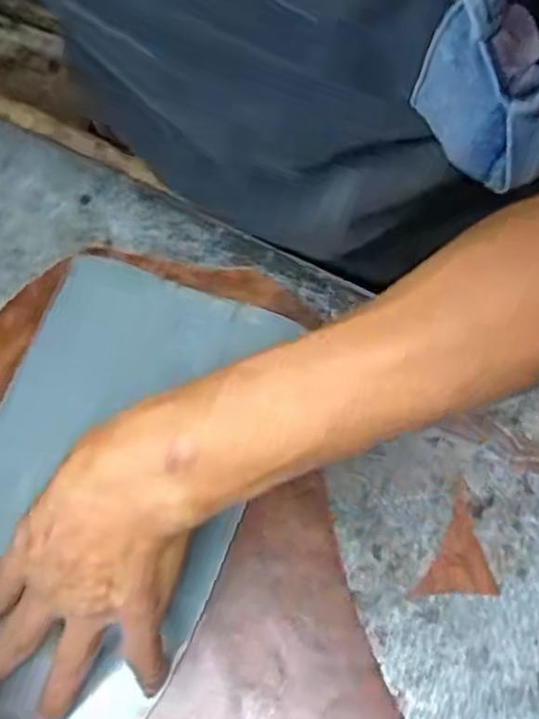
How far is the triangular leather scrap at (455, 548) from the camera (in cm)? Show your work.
Opposite edges: (462, 482), (462, 593)
Actual size ≈ 6.3 cm
Size in pixels = 593 − 482 = 111 px
Focal length ≈ 700 px
Distance = focal length × actual size ÷ size in pixels = 700 × 6.3 ÷ 111 = 39.7 cm
